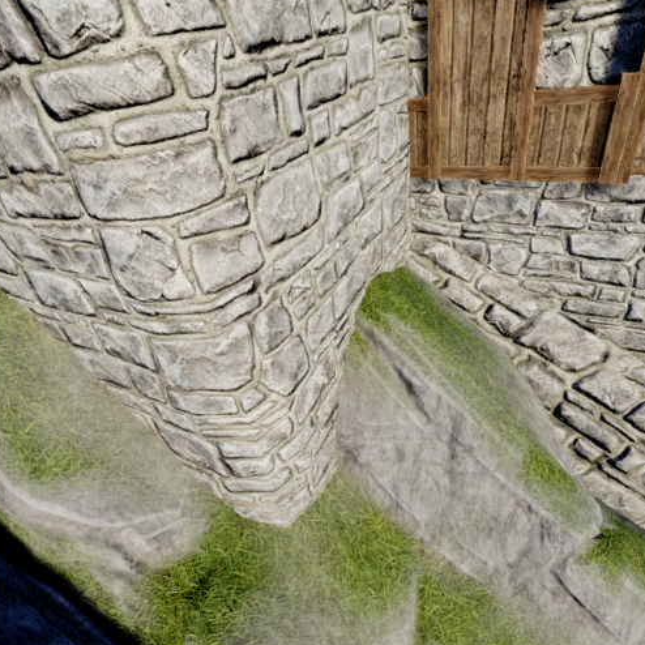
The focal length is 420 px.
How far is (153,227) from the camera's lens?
2589 mm

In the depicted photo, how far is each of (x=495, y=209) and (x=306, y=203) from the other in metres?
3.16

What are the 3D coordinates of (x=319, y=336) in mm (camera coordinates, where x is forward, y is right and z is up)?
(4179, -34, -126)

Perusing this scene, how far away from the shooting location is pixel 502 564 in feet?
15.7

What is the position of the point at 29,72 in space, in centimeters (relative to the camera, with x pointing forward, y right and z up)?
(211, -154, 131)

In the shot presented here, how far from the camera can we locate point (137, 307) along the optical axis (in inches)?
120

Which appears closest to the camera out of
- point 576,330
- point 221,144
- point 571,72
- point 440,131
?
point 221,144

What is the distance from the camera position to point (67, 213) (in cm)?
274

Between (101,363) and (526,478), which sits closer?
(101,363)

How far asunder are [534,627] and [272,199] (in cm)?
531

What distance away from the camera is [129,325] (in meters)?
3.27

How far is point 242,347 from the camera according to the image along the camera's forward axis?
3.30 m

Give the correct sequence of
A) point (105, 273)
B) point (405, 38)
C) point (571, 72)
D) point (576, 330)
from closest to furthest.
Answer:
point (105, 273), point (571, 72), point (405, 38), point (576, 330)

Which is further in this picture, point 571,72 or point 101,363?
point 571,72

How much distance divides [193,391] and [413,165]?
13.6 ft

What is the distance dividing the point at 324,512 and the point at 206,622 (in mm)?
1538

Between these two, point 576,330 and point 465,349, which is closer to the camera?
point 465,349

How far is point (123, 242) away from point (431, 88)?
4123 mm

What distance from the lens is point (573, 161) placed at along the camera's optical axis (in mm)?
4726

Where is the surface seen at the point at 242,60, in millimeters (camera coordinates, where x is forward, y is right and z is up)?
(2536, -504, 1645)

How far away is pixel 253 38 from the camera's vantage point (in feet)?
8.48

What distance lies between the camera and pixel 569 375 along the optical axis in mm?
6147

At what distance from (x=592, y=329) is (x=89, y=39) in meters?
6.41
